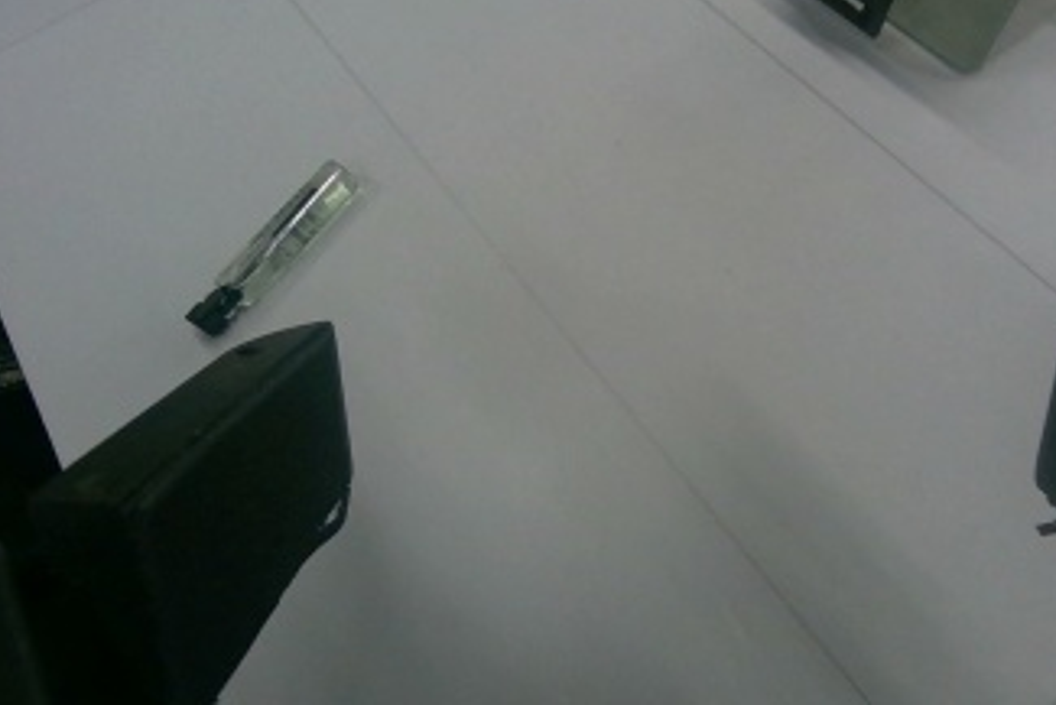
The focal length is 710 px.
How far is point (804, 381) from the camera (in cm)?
15.5
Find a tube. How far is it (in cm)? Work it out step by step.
Position in the image: (274, 248)
Edge pixels: (199, 327), (349, 170)
Size in pixels = √((349 − 199)² + (327 − 170)²) = 217 px
Real size ≈ 5.3 cm
Distance from the camera = focal length × real size / size in pixels = 710 × 5.3 / 217 = 17.3 cm
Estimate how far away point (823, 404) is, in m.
0.15
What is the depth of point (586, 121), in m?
0.19
